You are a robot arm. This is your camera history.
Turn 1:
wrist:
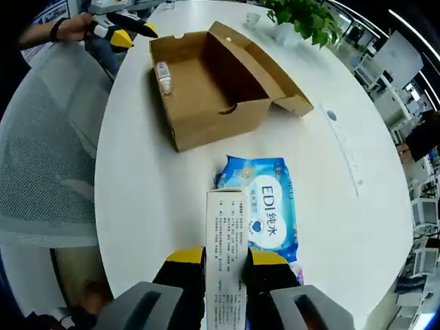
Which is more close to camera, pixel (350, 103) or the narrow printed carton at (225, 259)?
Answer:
the narrow printed carton at (225, 259)
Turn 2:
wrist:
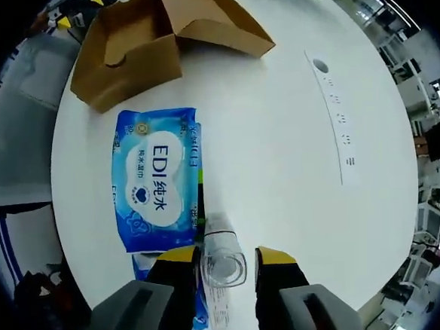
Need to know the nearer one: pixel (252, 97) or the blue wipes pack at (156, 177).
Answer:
the blue wipes pack at (156, 177)
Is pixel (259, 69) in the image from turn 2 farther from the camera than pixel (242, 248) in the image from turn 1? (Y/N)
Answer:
Y
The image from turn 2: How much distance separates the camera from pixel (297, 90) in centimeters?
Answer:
23.3 cm
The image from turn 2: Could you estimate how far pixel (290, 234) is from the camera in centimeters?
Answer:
20.6 cm
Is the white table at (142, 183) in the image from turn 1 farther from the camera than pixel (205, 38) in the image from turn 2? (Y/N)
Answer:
Y
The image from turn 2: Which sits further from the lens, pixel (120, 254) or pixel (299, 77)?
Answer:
pixel (299, 77)
